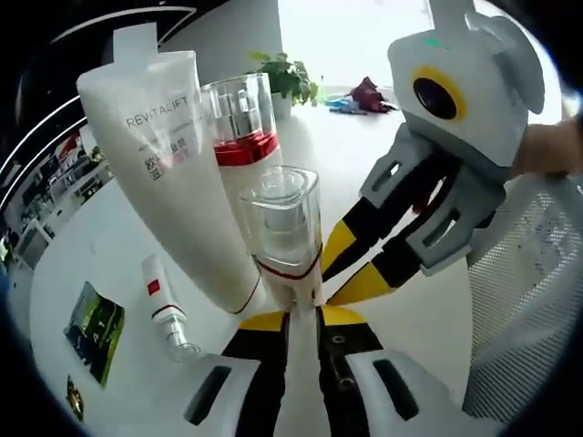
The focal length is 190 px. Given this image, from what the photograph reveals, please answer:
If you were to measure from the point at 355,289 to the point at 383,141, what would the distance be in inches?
19.15

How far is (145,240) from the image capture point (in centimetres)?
23.6

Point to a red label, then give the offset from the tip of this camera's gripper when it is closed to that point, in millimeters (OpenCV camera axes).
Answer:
(154, 286), offset (-134, 15, 17)

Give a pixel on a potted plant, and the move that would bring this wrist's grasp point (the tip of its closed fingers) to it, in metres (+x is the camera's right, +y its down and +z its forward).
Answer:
(287, 77), offset (-0.032, -0.657, 0.548)

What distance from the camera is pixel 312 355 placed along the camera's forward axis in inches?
4.70

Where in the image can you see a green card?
(96, 328)

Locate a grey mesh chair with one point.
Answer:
[528, 300]

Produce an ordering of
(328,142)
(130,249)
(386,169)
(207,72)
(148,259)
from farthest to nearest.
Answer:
(207,72) → (328,142) → (130,249) → (148,259) → (386,169)

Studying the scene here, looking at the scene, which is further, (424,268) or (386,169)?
(386,169)

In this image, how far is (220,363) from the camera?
4.9 centimetres

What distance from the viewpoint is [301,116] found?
82.2 centimetres

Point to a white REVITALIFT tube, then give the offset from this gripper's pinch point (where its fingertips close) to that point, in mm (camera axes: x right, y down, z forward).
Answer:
[173, 155], offset (-46, -76, -62)

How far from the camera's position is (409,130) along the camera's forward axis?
0.10m

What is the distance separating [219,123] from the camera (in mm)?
88

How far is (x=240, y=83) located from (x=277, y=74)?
0.80m

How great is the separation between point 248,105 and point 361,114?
915 mm

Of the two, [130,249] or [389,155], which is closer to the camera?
[389,155]

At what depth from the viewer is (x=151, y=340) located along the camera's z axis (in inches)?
4.75

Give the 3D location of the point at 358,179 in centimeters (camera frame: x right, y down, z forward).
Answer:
(10.6, -6.5, 30.8)

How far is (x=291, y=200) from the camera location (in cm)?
6.8

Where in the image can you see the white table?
(109, 237)

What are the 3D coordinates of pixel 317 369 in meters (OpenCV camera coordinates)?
(0.016, 0.112, 0.110)

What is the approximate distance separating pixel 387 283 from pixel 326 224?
0.14 metres
